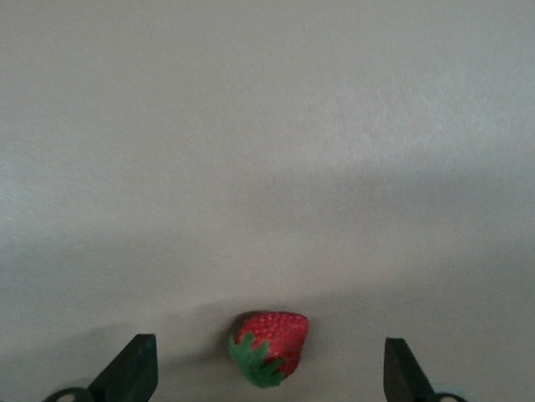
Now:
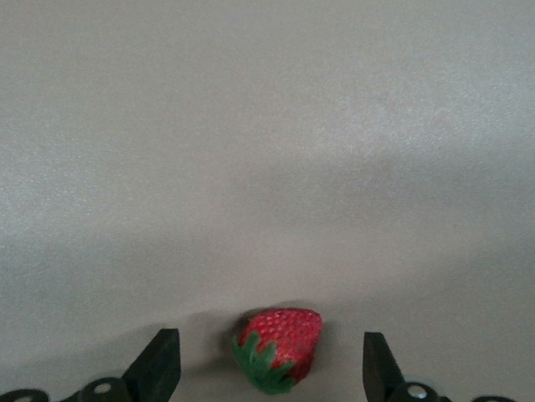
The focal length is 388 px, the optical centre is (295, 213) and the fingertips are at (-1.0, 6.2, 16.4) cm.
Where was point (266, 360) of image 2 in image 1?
[259, 356]
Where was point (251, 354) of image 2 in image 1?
[245, 351]
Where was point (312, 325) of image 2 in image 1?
[300, 327]
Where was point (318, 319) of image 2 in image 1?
[306, 322]
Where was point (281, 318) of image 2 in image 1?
[273, 320]
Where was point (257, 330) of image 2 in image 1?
[251, 330]
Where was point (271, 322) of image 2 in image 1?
[265, 324]
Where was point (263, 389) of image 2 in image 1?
[255, 382]
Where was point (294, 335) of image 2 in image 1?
[285, 335]
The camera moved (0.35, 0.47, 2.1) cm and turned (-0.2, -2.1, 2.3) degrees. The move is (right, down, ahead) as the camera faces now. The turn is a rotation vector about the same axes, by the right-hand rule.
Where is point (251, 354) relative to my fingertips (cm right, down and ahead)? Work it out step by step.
Match in image 1: (245, 351)
Lens distortion: small
With the camera's turn undone = (245, 351) rotated by (0.2, 2.1, -2.3) degrees = (265, 351)
Parallax in x = 265 − 251 = 14 px
Pixels from centre = 265 − 295 = -30 px
Depth = (focal length × move right − pixels from centre × move ahead) ÷ parallax = (388 × 0.35 − (-30) × 2.1) ÷ 14 = (135.8 − (-63)) ÷ 14 = 198.8 ÷ 14 = 14.2 cm
Right of the camera = (x − centre x) × depth ÷ focal length = (251 − 295) × 14.2 ÷ 388 = -1.6 cm
Down from the camera = (y − centre y) × depth ÷ focal length = (354 − 213) × 14.2 ÷ 388 = 5.2 cm
Offset = (right, down, depth) − fingertips = (-1.6, 5.2, 14.2) − (-1.0, 6.2, 16.4) = (-0.6, -1.0, -2.2) cm
Between the fingers? maybe
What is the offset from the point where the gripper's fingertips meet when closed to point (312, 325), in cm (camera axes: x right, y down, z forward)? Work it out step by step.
Match in image 1: (300, 327)
Lens distortion: small
With the camera's turn undone = (300, 327) rotated by (0.2, 2.1, -2.3) degrees = (319, 325)
Parallax in x = 319 − 312 = 7 px, too small to triangulate
Depth by eye ≈ 16.0 cm
Right of the camera = (x − centre x) × depth ÷ focal length = (312 − 295) × 16.0 ÷ 388 = 0.7 cm
Down from the camera = (y − centre y) × depth ÷ focal length = (325 − 213) × 16.0 ÷ 388 = 4.6 cm
Offset = (right, down, depth) − fingertips = (0.7, 4.6, 16.0) − (-1.0, 6.2, 16.4) = (1.7, -1.6, -0.4) cm
Between the fingers? maybe
